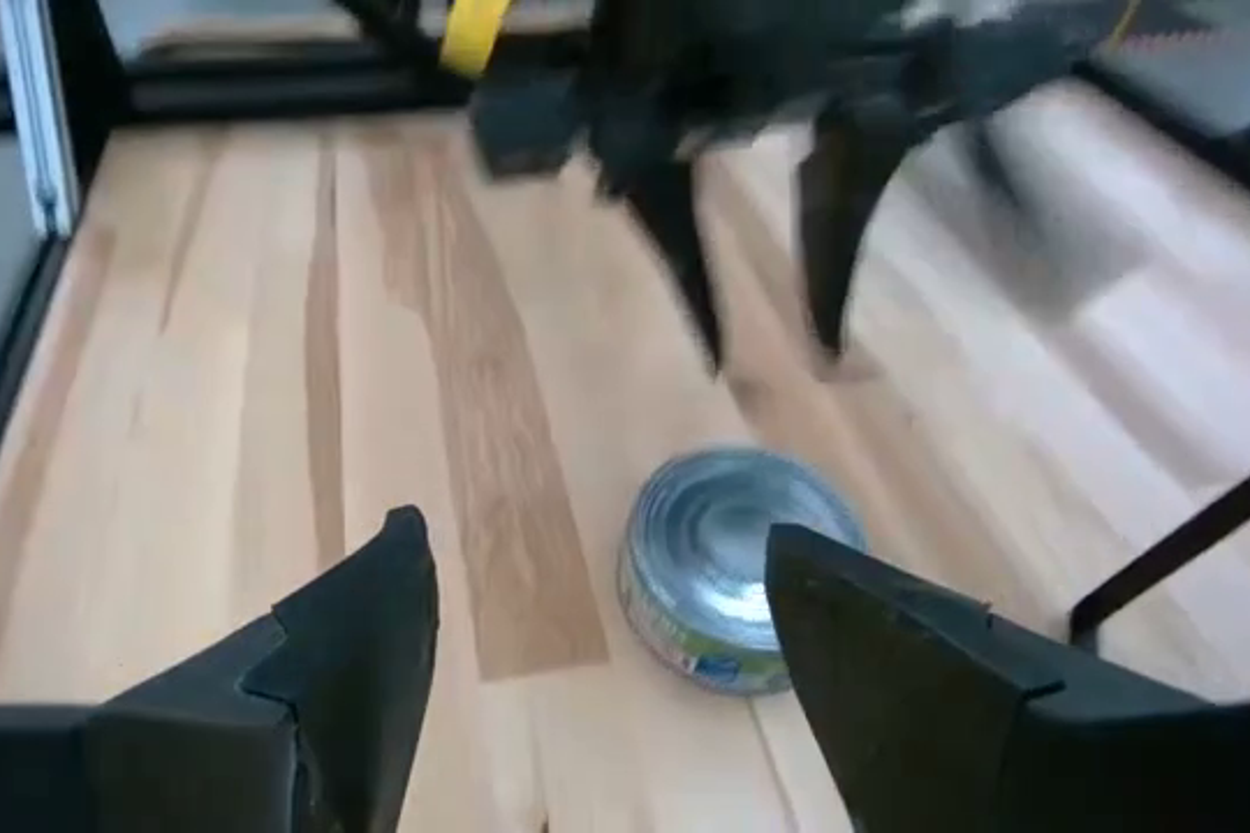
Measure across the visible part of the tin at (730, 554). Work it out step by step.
Physical span ≈ 8.6 cm
Opposite edges: (669, 666), (785, 458)
Span in pixels = √((785 − 669)² + (666 − 458)²) = 238 px
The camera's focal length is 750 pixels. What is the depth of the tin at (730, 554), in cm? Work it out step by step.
Distance = focal length × physical span ÷ span in pixels = 750 × 8.6 ÷ 238 = 27.1 cm
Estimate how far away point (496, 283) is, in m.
0.400
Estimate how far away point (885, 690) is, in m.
0.075
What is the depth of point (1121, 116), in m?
0.554
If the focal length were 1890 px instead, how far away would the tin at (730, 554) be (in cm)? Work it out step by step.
Distance = focal length × physical span ÷ span in pixels = 1890 × 8.6 ÷ 238 = 68.3 cm
